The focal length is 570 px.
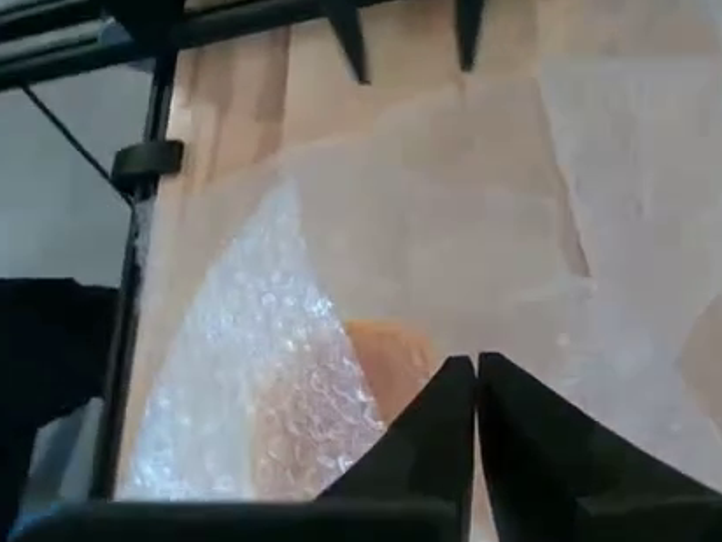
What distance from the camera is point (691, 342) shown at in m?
0.252

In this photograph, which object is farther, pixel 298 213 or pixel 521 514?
pixel 298 213

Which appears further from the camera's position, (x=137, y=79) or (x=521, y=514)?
(x=137, y=79)

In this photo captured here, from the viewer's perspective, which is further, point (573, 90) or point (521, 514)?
point (573, 90)

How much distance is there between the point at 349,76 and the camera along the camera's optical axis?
38.9 centimetres

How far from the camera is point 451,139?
0.344 metres

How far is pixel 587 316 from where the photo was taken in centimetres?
27.7

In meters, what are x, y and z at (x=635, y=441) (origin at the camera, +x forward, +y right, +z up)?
(0.250, 0.128, -0.079)

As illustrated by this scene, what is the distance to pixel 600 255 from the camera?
0.285m

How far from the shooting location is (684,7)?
30.8 centimetres

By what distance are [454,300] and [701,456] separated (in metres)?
0.142

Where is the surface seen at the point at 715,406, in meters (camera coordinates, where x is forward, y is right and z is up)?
(0.240, 0.162, -0.062)

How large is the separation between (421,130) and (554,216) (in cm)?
10.3

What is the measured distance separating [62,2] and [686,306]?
1.695 ft

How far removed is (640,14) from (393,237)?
19.5cm

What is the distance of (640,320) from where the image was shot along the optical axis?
0.873 ft

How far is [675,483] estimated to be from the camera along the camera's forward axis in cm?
5.6

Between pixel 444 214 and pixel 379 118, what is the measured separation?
0.277ft

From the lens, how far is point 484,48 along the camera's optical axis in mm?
355

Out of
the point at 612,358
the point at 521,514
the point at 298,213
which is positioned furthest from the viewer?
the point at 298,213

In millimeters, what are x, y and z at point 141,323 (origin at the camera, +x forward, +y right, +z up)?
(389, -142, -35)

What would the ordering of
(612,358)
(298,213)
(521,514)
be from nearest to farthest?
(521,514)
(612,358)
(298,213)

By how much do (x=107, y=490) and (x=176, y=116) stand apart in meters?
0.259
